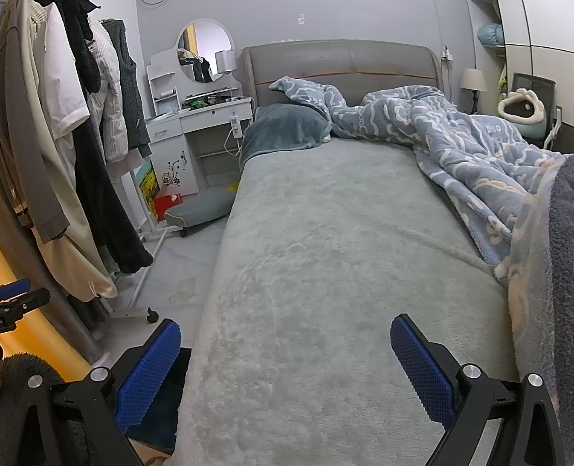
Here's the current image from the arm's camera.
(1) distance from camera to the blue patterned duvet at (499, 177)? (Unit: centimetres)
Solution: 38.5 cm
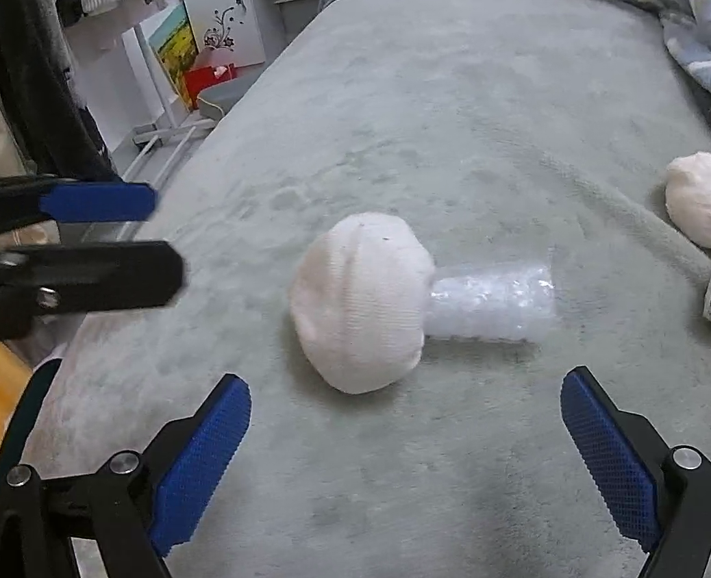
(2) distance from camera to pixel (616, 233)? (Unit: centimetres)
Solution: 20.2 cm
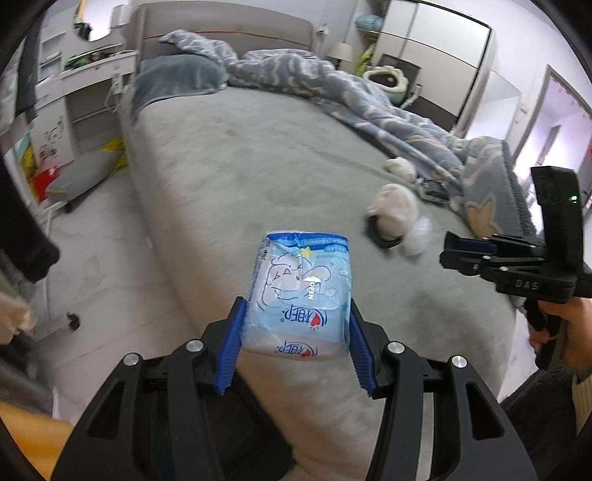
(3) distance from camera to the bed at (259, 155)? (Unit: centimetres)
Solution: 37.6 cm
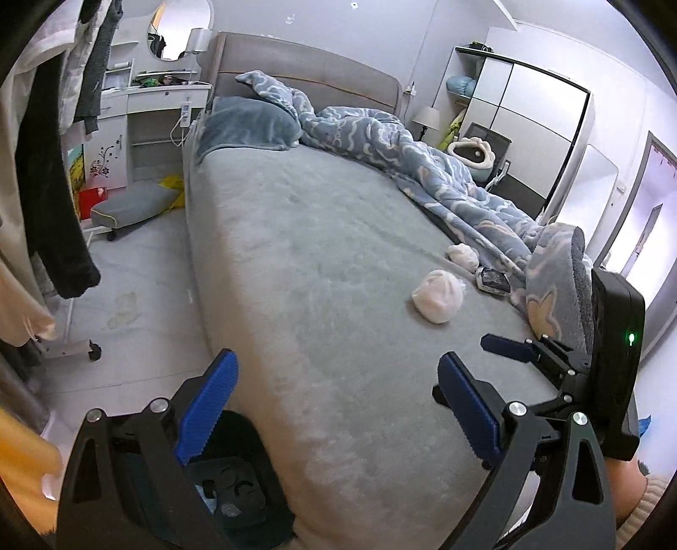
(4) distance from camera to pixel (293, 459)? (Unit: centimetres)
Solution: 21.1 cm
